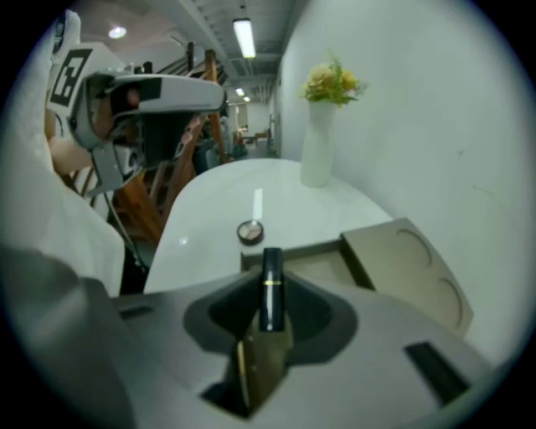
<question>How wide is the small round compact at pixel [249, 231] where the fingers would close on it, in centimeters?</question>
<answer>Around 4.6 centimeters</answer>
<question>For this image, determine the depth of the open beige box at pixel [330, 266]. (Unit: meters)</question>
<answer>Around 0.174 meters</answer>
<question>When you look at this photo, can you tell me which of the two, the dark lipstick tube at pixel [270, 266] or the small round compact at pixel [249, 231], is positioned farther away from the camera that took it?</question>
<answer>The small round compact</answer>
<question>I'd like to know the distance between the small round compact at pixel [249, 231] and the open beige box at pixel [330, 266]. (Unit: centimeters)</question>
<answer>Around 14.5 centimeters</answer>
